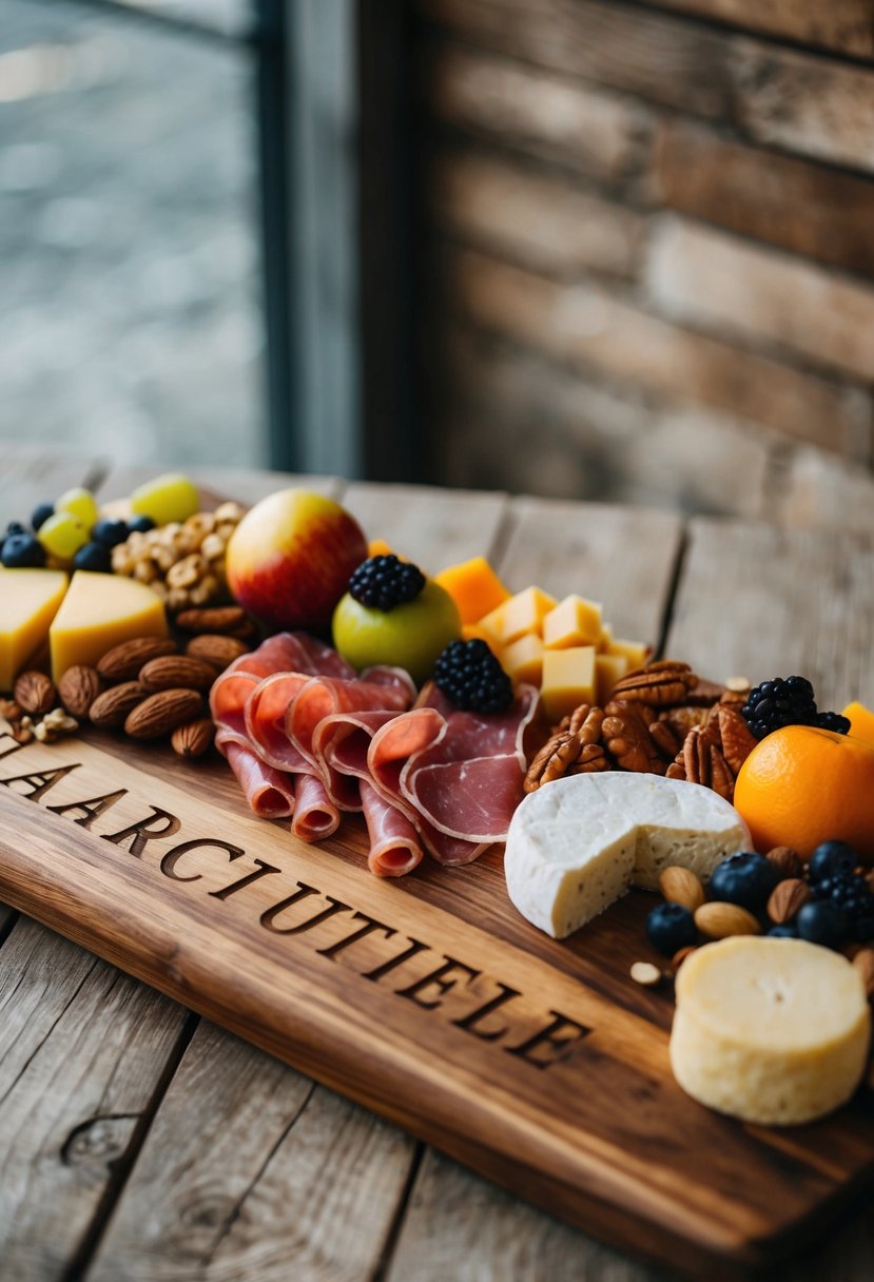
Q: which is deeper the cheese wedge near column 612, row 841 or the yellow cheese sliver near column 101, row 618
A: The yellow cheese sliver, it's more distant.
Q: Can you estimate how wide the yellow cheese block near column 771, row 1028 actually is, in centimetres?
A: 6.2 cm
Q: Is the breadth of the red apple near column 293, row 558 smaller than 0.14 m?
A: Yes.
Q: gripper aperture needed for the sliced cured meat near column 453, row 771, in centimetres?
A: Looks like 6.1 cm.
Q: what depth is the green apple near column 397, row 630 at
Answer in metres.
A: 0.858 m.
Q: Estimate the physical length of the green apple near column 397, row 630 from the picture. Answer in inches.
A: Approximately 2.1 in.
